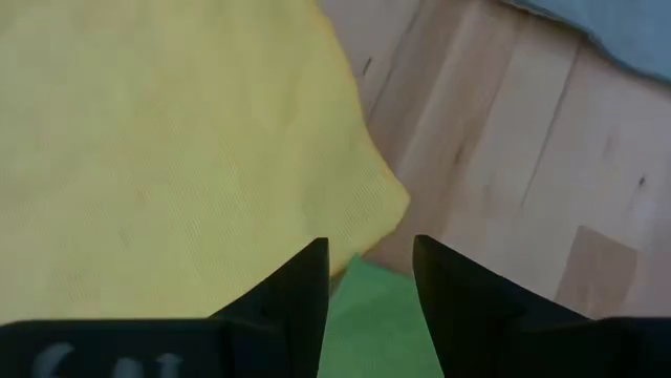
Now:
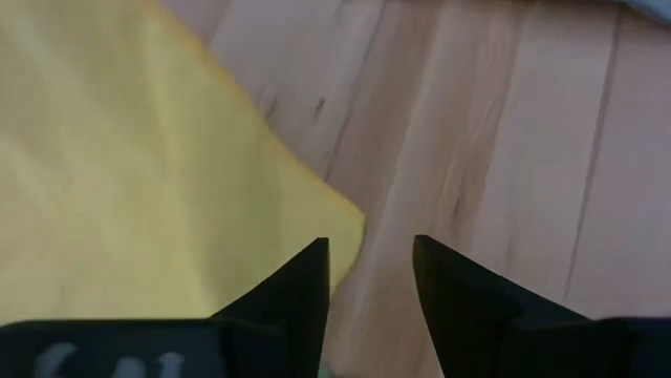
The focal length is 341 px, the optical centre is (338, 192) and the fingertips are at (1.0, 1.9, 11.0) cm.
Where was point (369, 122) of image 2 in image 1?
[404, 84]
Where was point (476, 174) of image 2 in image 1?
[473, 137]
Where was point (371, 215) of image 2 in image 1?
[397, 156]
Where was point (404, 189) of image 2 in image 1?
[422, 140]
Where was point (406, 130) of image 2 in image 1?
[430, 96]
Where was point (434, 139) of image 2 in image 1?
[448, 106]
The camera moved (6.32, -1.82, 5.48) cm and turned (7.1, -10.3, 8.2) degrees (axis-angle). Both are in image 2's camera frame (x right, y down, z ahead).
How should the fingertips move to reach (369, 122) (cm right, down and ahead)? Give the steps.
Same point in image 1: (404, 84)
Lens distortion: small
With the camera's turn undone = (404, 84) rotated by (-7.1, 10.3, -8.2) degrees = (453, 112)
Disparity in x = 453 - 369 = 84 px
Pixels from centre = 453 - 338 = 115 px
Depth = (focal length · move right - pixels from centre · move ahead) / disparity = (341 · 6.32 - 115 · 5.48) / 84 = (2155.12 - 630.2) / 84 = 1524.92 / 84 = 18.2 cm
Right of the camera = (x - centre x) · depth / focal length = (369 - 338) · 18.2 / 341 = 1.7 cm
Down from the camera = (y - centre y) · depth / focal length = (122 - 192) · 18.2 / 341 = -3.7 cm
From the fingertips = (right, down, depth) - fingertips = (1.7, -3.7, 18.2) - (1.0, 1.9, 11.0) = (0.7, -5.6, 7.2) cm
Between the fingers? no
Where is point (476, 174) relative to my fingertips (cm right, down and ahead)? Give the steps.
Same point in image 1: (473, 137)
Lens distortion: small
With the camera's turn undone = (473, 137) rotated by (-7.1, 10.3, -8.2) degrees = (540, 152)
Disparity in x = 540 - 476 = 64 px
Pixels from centre = 540 - 338 = 202 px
Depth = (focal length · move right - pixels from centre · move ahead) / disparity = (341 · 6.32 - 202 · 5.48) / 64 = (2155.12 - 1106.96) / 64 = 1048.16 / 64 = 16.4 cm
Right of the camera = (x - centre x) · depth / focal length = (476 - 338) · 16.4 / 341 = 6.6 cm
Down from the camera = (y - centre y) · depth / focal length = (174 - 192) · 16.4 / 341 = -0.9 cm
From the fingertips = (right, down, depth) - fingertips = (6.6, -0.9, 16.4) - (1.0, 1.9, 11.0) = (5.6, -2.8, 5.4) cm
Between the fingers? no
